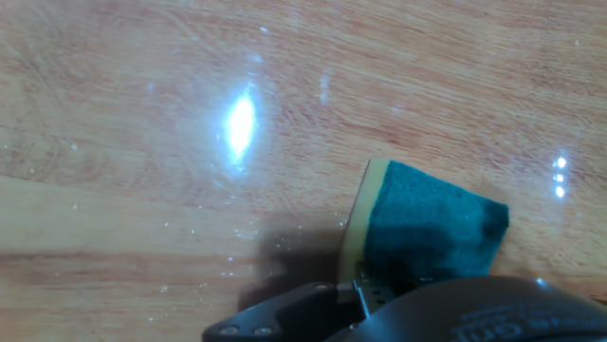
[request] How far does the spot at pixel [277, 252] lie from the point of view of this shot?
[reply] about 23.2 cm
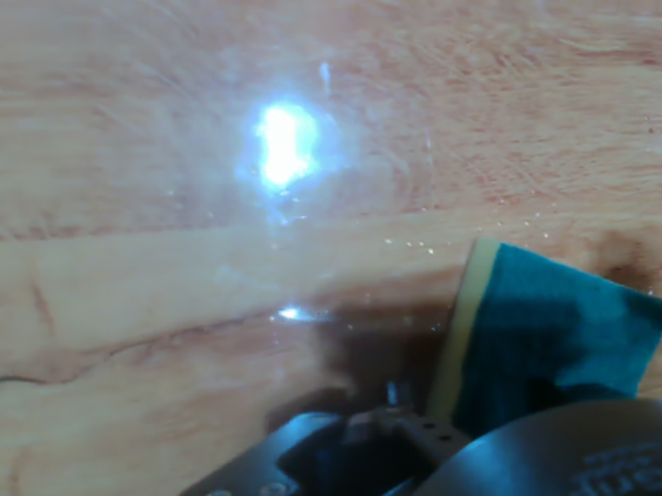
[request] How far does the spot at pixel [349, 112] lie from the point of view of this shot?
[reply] about 24.9 cm
